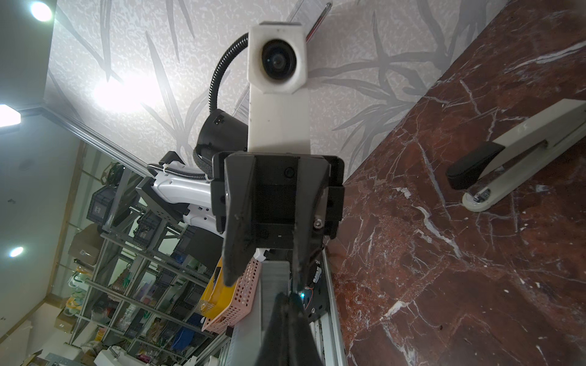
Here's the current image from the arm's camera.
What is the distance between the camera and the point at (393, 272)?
Roughly 0.349 meters.
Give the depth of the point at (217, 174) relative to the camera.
Roughly 0.157 meters.
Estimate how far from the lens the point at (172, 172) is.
Roughly 0.358 meters.
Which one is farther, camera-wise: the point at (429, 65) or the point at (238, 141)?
The point at (429, 65).
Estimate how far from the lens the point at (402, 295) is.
Roughly 0.317 meters.
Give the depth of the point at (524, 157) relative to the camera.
Roughly 0.270 meters.
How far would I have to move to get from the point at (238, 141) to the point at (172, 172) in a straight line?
Roughly 0.198 meters.
